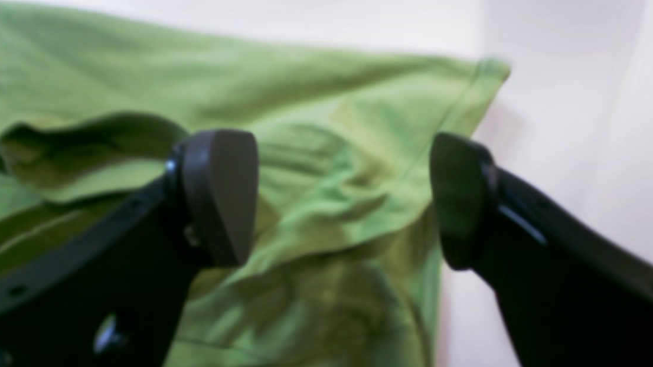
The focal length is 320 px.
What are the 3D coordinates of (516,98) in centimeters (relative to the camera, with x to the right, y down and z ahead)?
(11.8, -5.2, 19.3)

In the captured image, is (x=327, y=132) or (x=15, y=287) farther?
(x=327, y=132)

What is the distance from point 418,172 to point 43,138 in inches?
6.76

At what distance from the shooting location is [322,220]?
0.510ft

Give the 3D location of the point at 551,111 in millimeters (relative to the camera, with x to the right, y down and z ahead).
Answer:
(140, -45, 193)

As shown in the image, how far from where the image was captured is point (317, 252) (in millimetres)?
152

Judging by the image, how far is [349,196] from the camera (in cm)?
15.8

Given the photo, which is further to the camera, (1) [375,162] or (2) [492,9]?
(2) [492,9]

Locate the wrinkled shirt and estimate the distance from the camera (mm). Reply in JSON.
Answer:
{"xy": [318, 115], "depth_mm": 169}

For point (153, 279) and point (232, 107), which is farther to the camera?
point (232, 107)

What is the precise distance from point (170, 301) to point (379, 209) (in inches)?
4.19

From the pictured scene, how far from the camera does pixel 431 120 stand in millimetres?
169

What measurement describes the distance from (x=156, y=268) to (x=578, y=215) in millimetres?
215

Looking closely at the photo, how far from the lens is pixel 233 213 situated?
8.3 centimetres

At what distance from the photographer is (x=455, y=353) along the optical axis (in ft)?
0.540

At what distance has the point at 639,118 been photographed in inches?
7.74

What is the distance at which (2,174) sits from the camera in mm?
159

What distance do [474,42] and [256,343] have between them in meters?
0.210
